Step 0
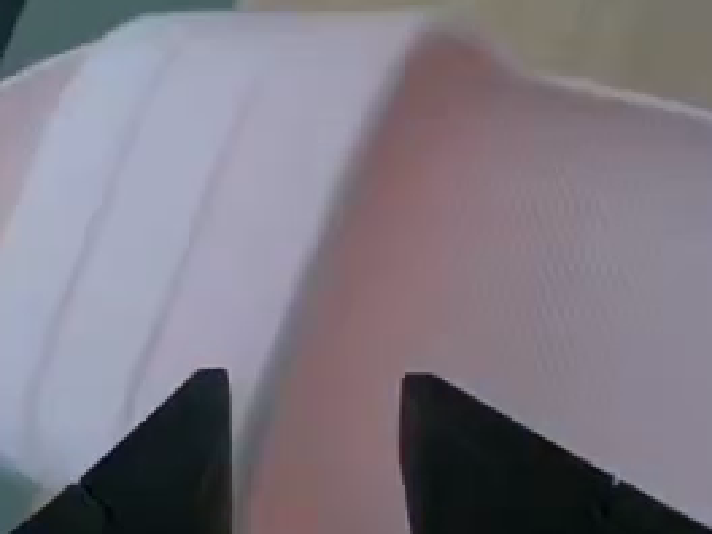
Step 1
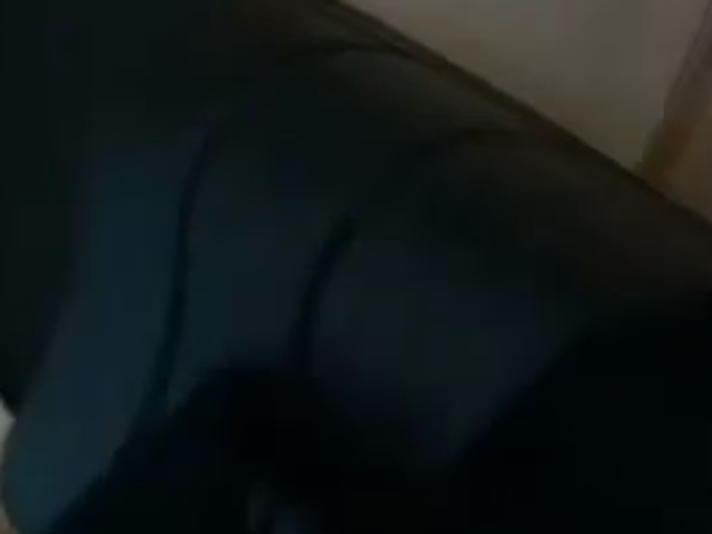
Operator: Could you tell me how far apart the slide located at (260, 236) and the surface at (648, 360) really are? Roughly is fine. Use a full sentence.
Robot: The real-world distance between the slide located at (260, 236) and the surface at (648, 360) is approximately 2 in.
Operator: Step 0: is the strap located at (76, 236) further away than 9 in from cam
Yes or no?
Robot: No
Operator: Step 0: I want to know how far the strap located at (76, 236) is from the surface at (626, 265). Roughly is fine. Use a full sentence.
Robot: The estimated distance from the surface at (626, 265) to the strap located at (76, 236) is 4 in.
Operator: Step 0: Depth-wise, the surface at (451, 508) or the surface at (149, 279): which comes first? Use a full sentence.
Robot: The surface at (451, 508) and the surface at (149, 279) differ in depth, and the closer of them is the surface at (451, 508).
